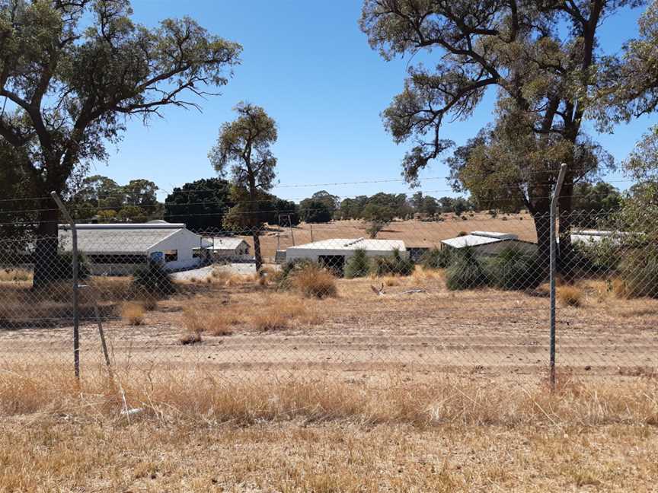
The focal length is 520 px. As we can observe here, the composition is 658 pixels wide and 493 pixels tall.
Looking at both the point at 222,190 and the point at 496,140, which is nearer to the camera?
the point at 496,140

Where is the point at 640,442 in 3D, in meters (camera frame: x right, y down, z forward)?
(2.44, 1.54, 4.05)

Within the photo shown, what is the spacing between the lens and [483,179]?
65.4 feet

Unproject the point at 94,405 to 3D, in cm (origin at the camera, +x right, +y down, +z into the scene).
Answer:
(-226, 153, 496)

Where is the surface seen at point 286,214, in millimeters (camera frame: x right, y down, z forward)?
(-1447, -1108, 17656)

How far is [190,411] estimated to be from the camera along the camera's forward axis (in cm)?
480

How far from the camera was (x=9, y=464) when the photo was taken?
3.81m

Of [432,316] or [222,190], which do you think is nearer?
[432,316]

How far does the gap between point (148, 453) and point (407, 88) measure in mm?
22751

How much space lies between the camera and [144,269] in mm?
20297

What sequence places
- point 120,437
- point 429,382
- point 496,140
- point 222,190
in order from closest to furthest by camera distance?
point 120,437, point 429,382, point 496,140, point 222,190

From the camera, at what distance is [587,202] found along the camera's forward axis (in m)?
26.7

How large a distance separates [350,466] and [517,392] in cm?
222

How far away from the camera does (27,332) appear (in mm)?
11781

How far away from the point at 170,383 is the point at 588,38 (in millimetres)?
21490

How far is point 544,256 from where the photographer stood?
19.7m

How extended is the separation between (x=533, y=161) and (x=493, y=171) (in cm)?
202

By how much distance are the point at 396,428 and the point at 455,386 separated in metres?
1.14

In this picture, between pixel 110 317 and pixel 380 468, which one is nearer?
pixel 380 468

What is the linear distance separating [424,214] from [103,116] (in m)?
15.3

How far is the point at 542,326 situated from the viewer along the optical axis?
36.4ft

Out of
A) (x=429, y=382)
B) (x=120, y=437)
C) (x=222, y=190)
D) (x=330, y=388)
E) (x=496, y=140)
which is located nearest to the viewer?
(x=120, y=437)

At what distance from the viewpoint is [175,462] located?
12.8ft
